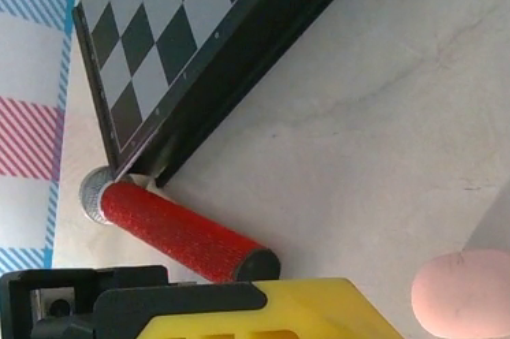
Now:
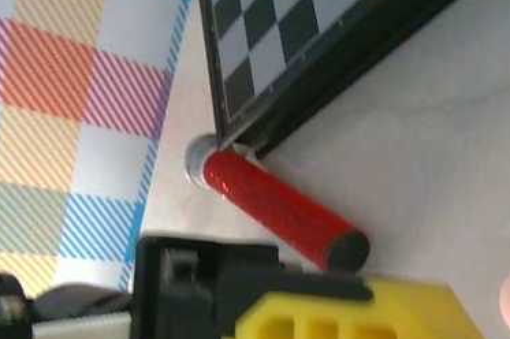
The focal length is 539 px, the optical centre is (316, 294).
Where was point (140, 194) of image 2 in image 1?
[47, 240]
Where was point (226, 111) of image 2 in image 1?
[116, 141]
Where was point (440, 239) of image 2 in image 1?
[349, 247]
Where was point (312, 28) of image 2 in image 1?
[190, 44]
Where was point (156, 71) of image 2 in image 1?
[47, 109]
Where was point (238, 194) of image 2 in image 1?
[139, 226]
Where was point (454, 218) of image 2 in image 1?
[359, 222]
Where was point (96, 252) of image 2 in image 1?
hidden
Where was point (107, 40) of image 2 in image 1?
out of view
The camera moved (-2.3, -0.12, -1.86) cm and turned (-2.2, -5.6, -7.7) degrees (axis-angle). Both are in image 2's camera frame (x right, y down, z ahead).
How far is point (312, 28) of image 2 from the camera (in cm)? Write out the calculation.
In image 1: (190, 44)
Lens distortion: small
With the camera's turn undone = (190, 44) rotated by (2.2, 5.6, 7.7) degrees = (278, 11)
Disparity in x = 278 - 312 = -34 px
Pixels from centre = 278 - 316 = -38 px
Depth = (focal length * move right - pixels from centre * move ahead) / disparity = (539 * (-2.3) - (-38) * (-1.86)) / (-34) = (-1239.7 - 70.68) / (-34) = -1310.38 / (-34) = 38.5 cm
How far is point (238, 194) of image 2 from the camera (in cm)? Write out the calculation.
In image 1: (139, 226)
Lens distortion: small
With the camera's turn undone = (139, 226) rotated by (2.2, 5.6, 7.7) degrees = (206, 188)
Disparity in x = 206 - 238 = -32 px
Pixels from centre = 206 - 316 = -110 px
Depth = (focal length * move right - pixels from centre * move ahead) / disparity = (539 * (-2.3) - (-110) * (-1.86)) / (-32) = (-1239.7 - 204.6) / (-32) = -1444.3 / (-32) = 45.1 cm
